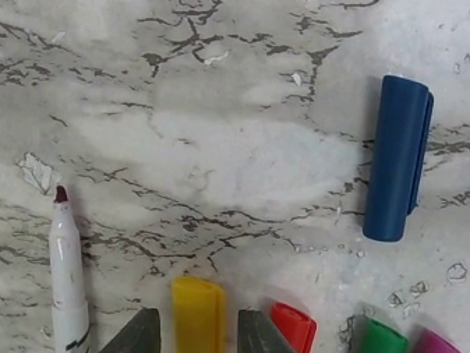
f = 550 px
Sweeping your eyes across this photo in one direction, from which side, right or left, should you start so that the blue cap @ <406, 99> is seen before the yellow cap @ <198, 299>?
right
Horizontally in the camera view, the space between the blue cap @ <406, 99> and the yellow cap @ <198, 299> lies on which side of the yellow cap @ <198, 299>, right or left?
right
